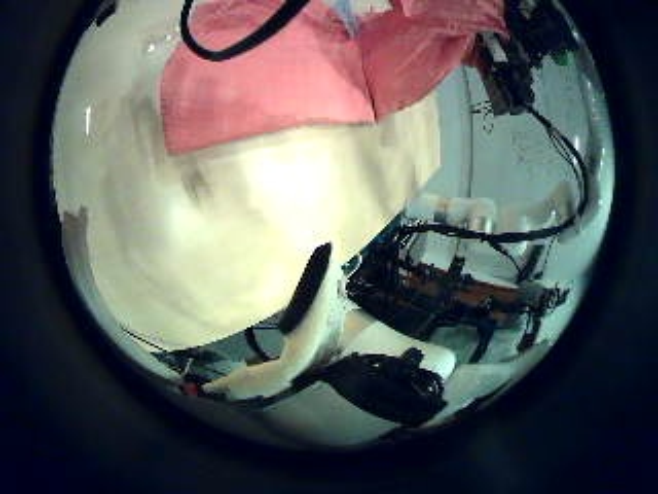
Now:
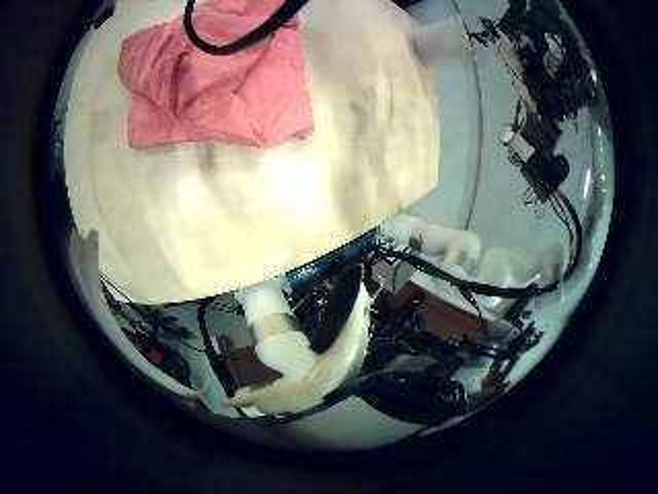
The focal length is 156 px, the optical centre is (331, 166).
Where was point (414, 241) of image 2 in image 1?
[438, 216]
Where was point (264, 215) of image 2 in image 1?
[320, 210]
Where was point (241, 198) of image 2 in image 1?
[298, 195]
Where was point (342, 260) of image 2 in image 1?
[376, 247]
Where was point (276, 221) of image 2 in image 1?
[331, 215]
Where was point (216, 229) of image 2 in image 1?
[272, 238]
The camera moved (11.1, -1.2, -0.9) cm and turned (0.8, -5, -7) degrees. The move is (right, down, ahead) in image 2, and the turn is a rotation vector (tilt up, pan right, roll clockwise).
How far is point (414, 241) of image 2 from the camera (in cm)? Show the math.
In image 1: (438, 216)
Lens distortion: too large to triangulate
Depth by eye ≈ 40.0 cm
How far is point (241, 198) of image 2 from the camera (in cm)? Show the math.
In image 1: (298, 195)
Lens distortion: too large to triangulate
Depth by eye ≈ 22.5 cm
